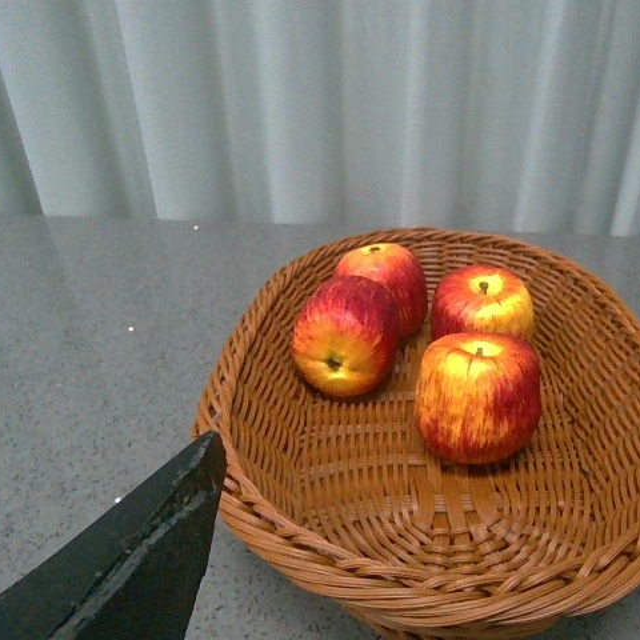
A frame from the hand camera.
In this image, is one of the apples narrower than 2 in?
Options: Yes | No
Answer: No
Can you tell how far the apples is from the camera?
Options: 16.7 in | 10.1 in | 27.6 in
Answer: 10.1 in
